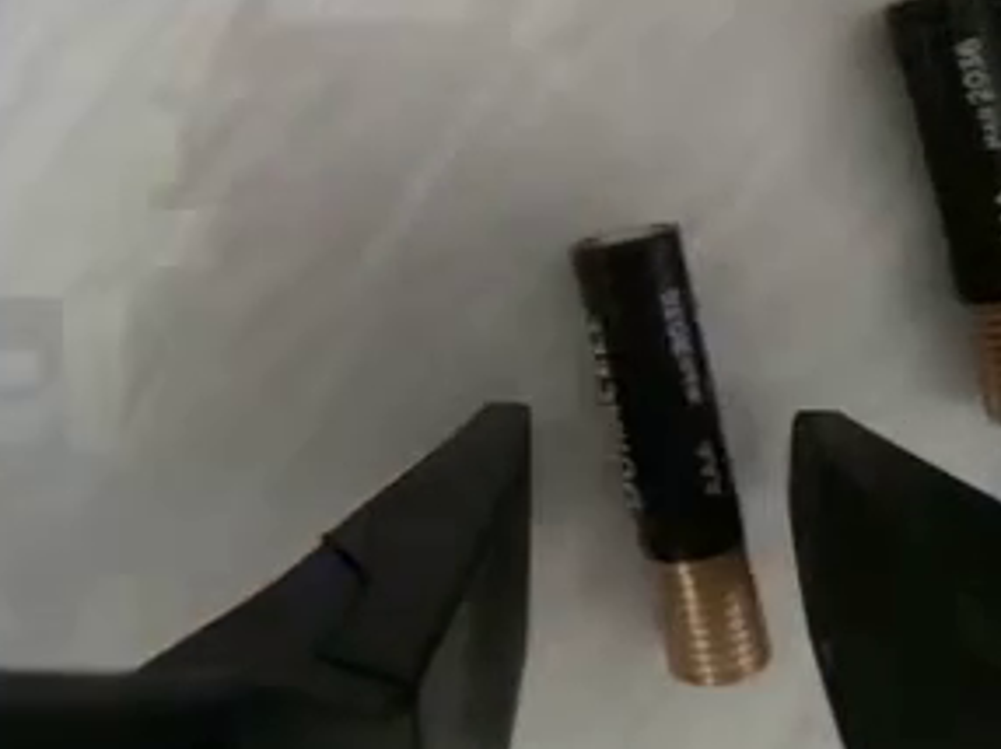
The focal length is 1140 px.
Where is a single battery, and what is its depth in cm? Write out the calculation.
Location: (656, 435)
Opposite edges: (624, 239), (722, 683)
Apparent span = √((722 − 624)² + (683 − 239)²) = 455 px
Actual span ≈ 4.2 cm
Distance = focal length × actual span ÷ apparent span = 1140 × 4.2 ÷ 455 = 10.5 cm
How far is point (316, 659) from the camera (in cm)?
6.2
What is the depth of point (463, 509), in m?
0.082
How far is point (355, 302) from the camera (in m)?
0.101
